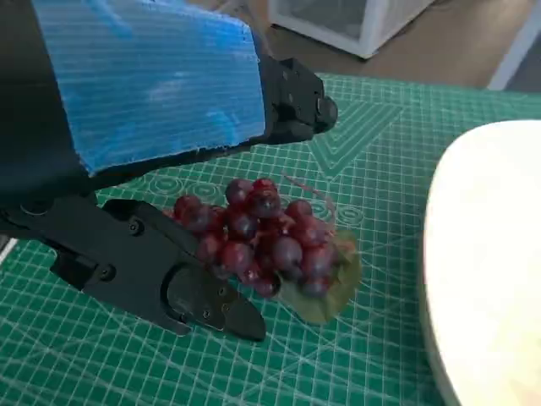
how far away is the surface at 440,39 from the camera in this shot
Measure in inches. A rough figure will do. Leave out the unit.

63

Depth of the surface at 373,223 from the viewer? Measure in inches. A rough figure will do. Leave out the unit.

10

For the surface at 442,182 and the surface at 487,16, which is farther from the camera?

surface at 487,16

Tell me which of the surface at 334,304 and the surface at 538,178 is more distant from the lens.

surface at 538,178

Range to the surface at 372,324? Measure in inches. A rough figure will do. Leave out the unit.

8

